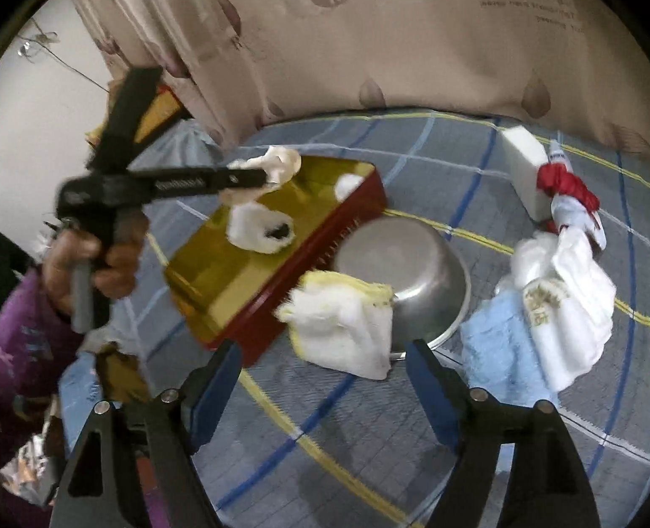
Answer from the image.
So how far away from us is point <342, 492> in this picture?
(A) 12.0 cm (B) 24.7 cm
A
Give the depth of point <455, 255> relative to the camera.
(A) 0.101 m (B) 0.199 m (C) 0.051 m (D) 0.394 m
B
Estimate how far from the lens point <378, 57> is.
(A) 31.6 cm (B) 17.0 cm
A
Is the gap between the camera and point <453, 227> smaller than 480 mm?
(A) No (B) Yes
B
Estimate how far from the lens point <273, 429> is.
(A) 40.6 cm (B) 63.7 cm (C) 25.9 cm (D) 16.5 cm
D
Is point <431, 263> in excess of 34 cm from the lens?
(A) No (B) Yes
A
